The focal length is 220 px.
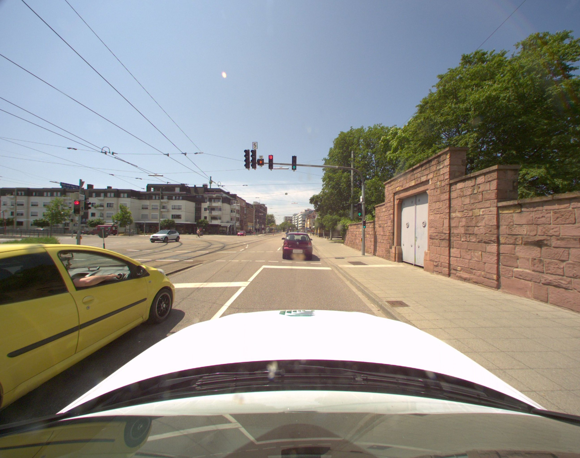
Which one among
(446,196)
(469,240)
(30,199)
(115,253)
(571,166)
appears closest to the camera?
(115,253)

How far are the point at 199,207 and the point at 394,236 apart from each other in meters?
69.6

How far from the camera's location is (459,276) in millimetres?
6066

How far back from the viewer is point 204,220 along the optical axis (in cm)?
6556

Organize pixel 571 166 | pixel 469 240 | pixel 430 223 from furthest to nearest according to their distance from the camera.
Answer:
pixel 571 166, pixel 430 223, pixel 469 240

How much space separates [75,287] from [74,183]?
15.7 metres

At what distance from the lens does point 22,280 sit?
2049 mm

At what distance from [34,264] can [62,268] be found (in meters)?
0.29

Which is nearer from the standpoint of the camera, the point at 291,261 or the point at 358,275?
the point at 358,275

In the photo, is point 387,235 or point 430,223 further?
point 387,235

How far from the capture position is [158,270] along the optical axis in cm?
366

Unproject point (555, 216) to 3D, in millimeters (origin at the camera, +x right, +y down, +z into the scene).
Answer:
(4683, -196, 3884)

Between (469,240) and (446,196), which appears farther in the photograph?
(446,196)

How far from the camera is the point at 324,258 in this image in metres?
12.3

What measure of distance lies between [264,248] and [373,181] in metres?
11.0

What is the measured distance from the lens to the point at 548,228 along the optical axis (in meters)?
3.99

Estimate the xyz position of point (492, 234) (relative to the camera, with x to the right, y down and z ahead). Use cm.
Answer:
(464, 16, 506)

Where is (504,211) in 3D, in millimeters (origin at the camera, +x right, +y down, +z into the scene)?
(4677, -360, 4826)

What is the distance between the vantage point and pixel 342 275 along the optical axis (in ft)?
25.2

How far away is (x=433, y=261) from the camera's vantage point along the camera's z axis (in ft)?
23.5

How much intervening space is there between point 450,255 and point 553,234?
8.61 feet

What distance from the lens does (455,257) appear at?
246 inches

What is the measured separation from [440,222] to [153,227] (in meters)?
73.6
